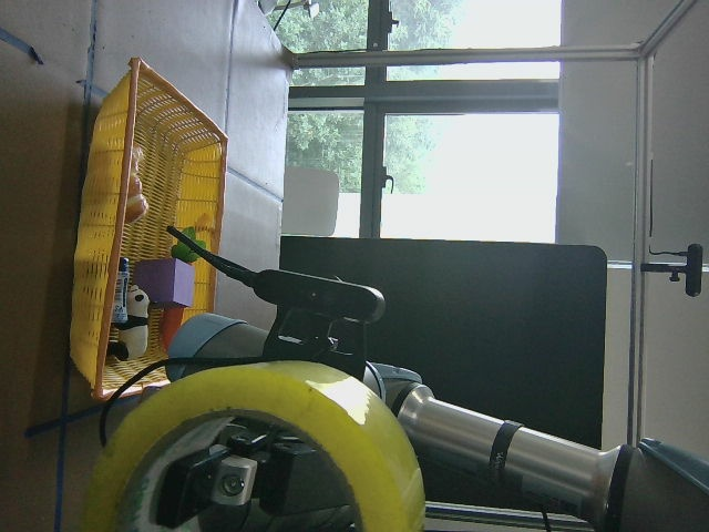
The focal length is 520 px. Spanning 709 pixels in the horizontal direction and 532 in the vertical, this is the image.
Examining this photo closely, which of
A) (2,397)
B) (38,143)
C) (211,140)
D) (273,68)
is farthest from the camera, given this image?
(273,68)

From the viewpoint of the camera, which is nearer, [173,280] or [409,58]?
[173,280]

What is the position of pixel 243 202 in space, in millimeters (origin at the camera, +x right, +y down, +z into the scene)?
(-244, -146, 1123)

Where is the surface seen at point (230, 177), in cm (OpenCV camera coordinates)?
(-25.4, -18.7, 105.7)

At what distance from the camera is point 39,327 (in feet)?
1.82

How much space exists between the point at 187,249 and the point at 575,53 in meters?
1.07

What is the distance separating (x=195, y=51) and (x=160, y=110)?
0.729 ft

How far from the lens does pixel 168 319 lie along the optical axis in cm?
78.4

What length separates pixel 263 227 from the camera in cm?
126.2

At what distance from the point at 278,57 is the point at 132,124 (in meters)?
0.83

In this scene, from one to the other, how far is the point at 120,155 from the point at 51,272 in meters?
0.15

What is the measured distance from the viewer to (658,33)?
3.817ft

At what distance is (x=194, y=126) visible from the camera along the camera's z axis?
2.608ft

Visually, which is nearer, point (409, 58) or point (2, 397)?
point (2, 397)

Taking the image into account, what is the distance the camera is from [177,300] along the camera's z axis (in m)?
0.71

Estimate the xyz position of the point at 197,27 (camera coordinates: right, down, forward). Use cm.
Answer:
(-27.2, -41.8, 88.9)

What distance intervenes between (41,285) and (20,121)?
6.73 inches

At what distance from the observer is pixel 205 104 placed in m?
0.93

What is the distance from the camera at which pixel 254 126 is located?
117.6 cm

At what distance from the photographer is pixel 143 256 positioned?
740 mm

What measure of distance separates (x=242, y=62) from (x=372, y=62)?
39.7cm

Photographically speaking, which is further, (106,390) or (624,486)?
(106,390)

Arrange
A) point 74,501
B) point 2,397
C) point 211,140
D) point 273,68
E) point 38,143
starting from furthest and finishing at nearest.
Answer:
point 273,68 > point 211,140 > point 74,501 > point 38,143 > point 2,397
